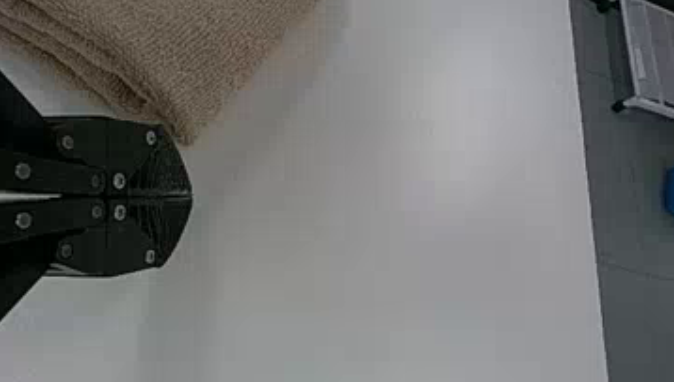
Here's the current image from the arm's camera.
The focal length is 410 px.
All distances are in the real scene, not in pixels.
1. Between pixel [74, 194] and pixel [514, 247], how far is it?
24.4cm
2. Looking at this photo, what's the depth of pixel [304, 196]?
23.0cm
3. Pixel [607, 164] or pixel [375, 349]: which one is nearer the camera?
pixel [375, 349]
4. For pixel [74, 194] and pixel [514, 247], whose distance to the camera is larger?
pixel [514, 247]
